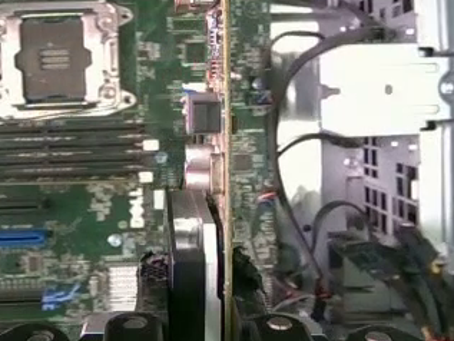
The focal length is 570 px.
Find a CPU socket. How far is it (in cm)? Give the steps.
Position in the image: (53, 50)
Edges: (53, 2), (57, 117)
Apparent size = √((57 − 53)² + (117 − 2)²) = 115 px
Physical size ≈ 7.5 cm
Depth = focal length × physical size ÷ apparent size = 570 × 7.5 ÷ 115 = 37.2 cm
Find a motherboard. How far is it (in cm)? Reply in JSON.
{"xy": [27, 90], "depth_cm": 36.9}
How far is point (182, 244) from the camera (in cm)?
13.3
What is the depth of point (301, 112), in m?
0.39
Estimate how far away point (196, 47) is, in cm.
37.5
